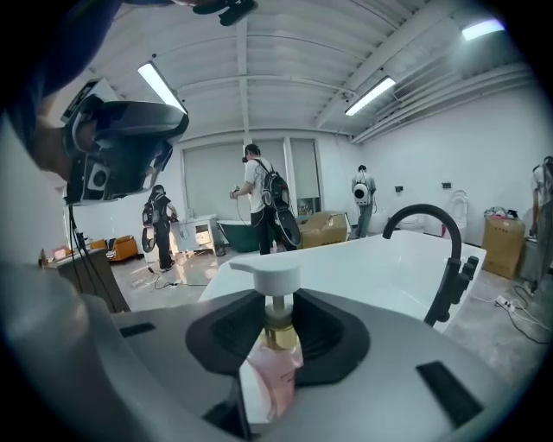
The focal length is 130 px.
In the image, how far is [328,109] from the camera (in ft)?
7.408

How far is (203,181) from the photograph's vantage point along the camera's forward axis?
3079 millimetres

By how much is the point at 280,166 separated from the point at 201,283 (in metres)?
3.255

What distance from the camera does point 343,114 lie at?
2.512 meters

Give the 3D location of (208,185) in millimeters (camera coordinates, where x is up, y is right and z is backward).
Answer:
(1007, -1809, -3117)

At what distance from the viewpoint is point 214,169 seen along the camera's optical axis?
308.5 centimetres

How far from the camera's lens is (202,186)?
3095 mm

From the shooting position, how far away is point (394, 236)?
887 millimetres

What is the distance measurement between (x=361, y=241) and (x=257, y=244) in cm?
196.2

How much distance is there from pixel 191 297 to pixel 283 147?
3879 mm

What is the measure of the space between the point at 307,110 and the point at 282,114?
0.580 m

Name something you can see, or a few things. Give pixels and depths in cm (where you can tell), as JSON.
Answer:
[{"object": "bottle", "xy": [273, 363]}, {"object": "bathtub", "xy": [371, 267], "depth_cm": 58.6}]

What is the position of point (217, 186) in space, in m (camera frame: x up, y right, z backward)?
(0.981, -1.577, -3.161)

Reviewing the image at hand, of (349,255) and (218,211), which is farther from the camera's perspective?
(218,211)

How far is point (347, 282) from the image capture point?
515mm

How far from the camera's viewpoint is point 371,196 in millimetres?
2350

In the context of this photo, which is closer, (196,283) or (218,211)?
(196,283)
